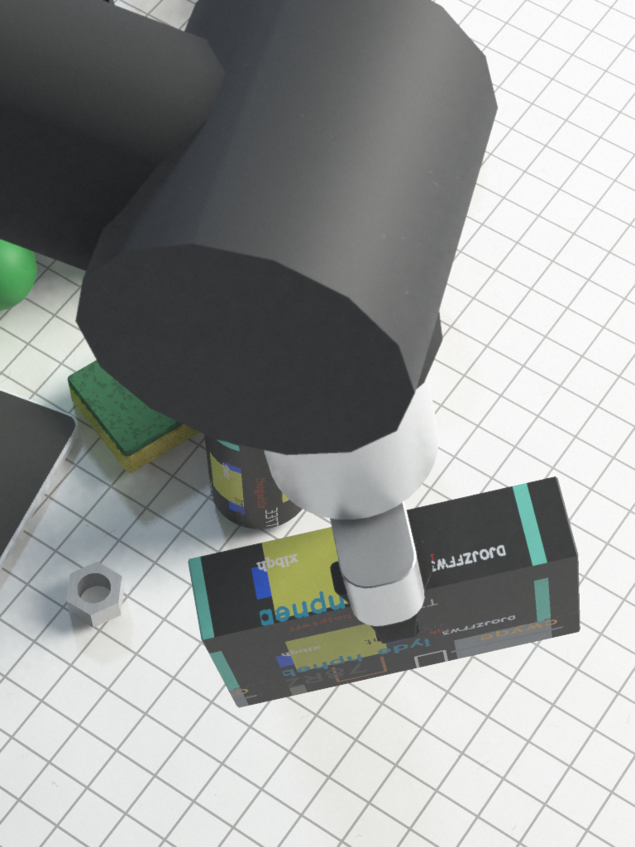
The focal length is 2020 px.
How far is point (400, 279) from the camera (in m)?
0.605
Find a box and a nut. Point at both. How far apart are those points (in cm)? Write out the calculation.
Box: pixel (465, 610), depth ≈ 86.0 cm
Nut: pixel (91, 580), depth ≈ 124.5 cm
Difference in the image plane ≈ 20.4 cm
Depth difference = 124.5 − 86.0 = 38.5 cm
Distance = √(difference in the image plane² + depth difference²) = √(20.4² + 38.5²) = 43.6 cm
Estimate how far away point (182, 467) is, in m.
1.298
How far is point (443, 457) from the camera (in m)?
1.300
